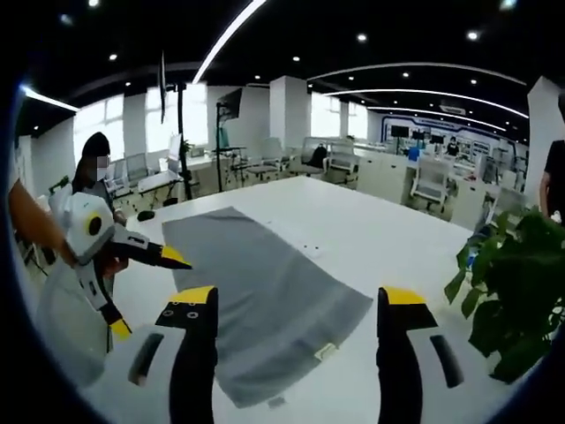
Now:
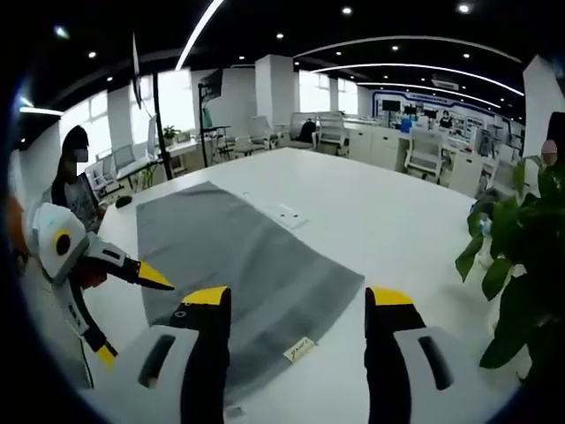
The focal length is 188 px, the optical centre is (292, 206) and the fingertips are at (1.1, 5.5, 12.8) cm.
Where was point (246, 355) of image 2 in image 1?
[286, 356]
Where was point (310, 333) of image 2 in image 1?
[333, 340]
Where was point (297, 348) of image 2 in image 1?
[324, 351]
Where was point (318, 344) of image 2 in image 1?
[339, 348]
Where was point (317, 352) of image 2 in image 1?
[339, 354]
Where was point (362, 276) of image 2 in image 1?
[371, 299]
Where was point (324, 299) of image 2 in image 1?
[342, 315]
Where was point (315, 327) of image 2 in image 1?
[336, 335]
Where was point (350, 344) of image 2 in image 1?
[363, 349]
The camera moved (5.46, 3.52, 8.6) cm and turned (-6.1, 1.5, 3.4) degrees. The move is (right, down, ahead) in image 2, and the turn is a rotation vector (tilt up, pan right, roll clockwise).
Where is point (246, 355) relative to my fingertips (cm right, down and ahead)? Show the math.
Same point in image 1: (286, 356)
Lens distortion: too large to triangulate
Depth ≈ 17.8 cm
Right of the camera ≈ -5.9 cm
Down from the camera ≈ 19.2 cm
From the fingertips = (right, down, depth) − fingertips = (-5.9, 19.2, 17.8) − (1.1, 5.5, 12.8) = (-7.0, 13.7, 5.0) cm
Between the fingers? no
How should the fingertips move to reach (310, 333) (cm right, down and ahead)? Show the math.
Same point in image 1: (333, 340)
Lens distortion: too large to triangulate
Depth ≈ 20.8 cm
Right of the camera ≈ 2.4 cm
Down from the camera ≈ 17.0 cm
From the fingertips = (right, down, depth) − fingertips = (2.4, 17.0, 20.8) − (1.1, 5.5, 12.8) = (1.3, 11.5, 8.0) cm
Between the fingers? no
